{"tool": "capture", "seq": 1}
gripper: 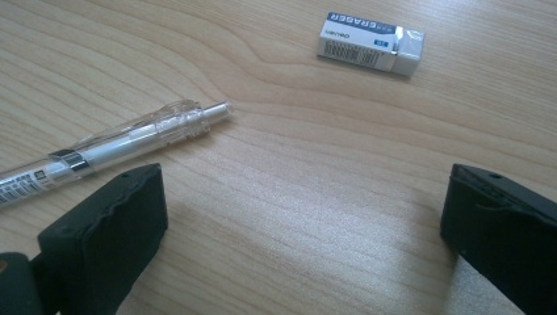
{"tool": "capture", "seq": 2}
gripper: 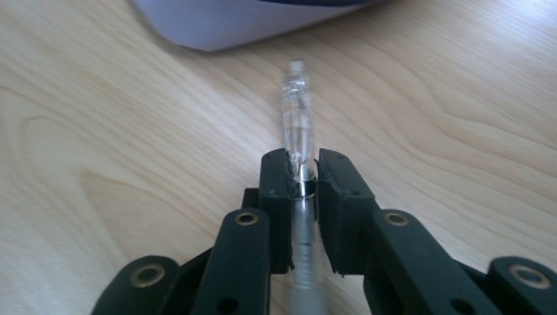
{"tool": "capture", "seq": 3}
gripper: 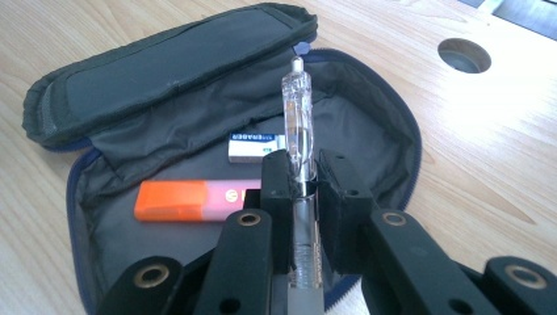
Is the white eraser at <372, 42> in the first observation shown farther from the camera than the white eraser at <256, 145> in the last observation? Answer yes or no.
No
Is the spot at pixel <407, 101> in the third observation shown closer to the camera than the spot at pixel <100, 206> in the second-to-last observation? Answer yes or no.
No
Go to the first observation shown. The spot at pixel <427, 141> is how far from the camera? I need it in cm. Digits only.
11.2
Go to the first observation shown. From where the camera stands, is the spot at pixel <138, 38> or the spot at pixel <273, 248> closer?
spot at pixel <273, 248>
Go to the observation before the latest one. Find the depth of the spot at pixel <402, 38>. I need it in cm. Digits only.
14.7
